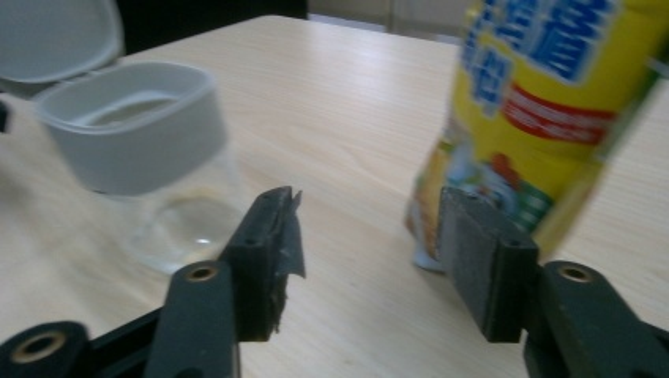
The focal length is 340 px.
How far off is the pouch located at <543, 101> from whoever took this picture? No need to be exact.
About 11 centimeters.
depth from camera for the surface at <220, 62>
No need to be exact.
About 49 centimeters.
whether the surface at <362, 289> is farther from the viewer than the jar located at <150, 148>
Yes.
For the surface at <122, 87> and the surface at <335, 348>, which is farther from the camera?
The surface at <122, 87>.
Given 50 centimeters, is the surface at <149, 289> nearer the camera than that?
Yes.
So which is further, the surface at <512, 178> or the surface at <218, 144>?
The surface at <218, 144>.
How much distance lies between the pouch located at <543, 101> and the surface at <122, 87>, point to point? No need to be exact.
About 22 centimeters.
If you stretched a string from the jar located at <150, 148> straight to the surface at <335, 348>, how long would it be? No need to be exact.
About 13 centimeters.
